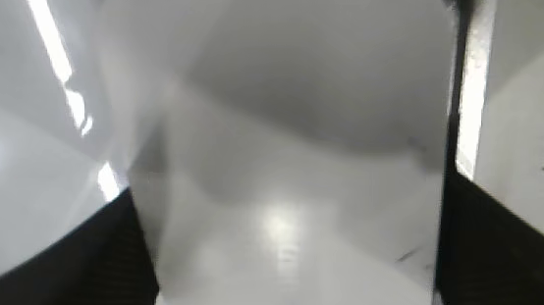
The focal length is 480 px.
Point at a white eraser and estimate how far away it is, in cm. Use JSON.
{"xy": [292, 81], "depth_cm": 8.9}
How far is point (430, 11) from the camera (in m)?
0.083
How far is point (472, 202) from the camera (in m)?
0.099
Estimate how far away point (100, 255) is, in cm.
8.5
